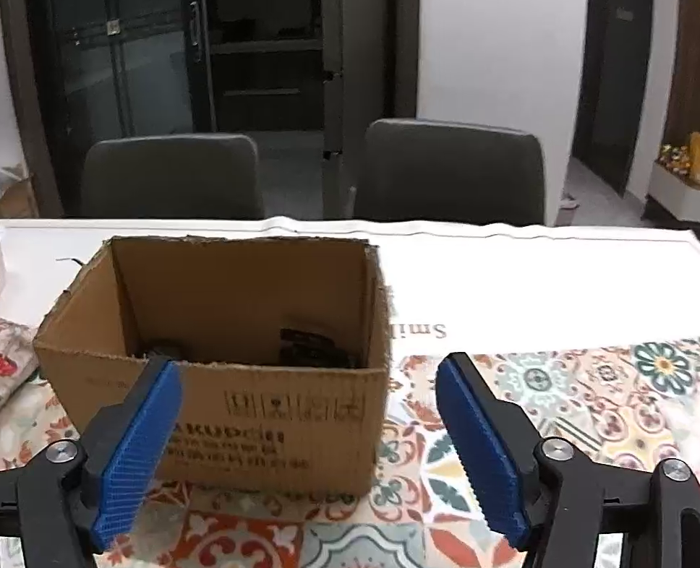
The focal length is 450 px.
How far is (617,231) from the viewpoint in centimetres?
69.9

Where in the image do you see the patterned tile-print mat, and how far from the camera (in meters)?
[357, 563], 0.281 meters

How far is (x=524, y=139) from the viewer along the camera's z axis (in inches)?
31.71

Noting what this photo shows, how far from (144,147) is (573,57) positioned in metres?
1.383

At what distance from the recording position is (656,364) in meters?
0.436

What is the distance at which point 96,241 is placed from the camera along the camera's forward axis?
25.22 inches

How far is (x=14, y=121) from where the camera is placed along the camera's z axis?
4.406ft

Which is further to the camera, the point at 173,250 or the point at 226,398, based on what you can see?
the point at 173,250

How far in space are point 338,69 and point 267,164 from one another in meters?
1.369

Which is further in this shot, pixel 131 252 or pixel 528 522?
pixel 131 252

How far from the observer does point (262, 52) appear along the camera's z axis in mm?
2979

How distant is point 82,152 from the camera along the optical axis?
1.574 meters

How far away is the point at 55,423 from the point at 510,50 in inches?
59.86

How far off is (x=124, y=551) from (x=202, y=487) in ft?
0.287

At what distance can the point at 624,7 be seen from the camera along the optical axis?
2.246 metres

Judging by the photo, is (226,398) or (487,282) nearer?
(226,398)

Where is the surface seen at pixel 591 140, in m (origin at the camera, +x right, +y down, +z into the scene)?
(1.983, -1.103, 3.102)

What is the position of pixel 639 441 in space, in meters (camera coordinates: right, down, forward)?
(0.289, 0.160, 0.354)
